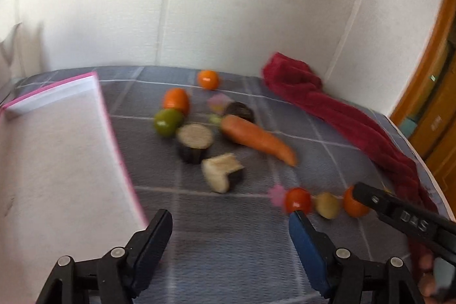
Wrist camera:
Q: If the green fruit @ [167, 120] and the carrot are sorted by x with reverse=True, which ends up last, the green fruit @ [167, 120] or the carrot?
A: the green fruit
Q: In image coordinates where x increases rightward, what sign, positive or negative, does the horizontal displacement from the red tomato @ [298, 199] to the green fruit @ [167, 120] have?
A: negative
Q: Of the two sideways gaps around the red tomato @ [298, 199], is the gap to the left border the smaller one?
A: no
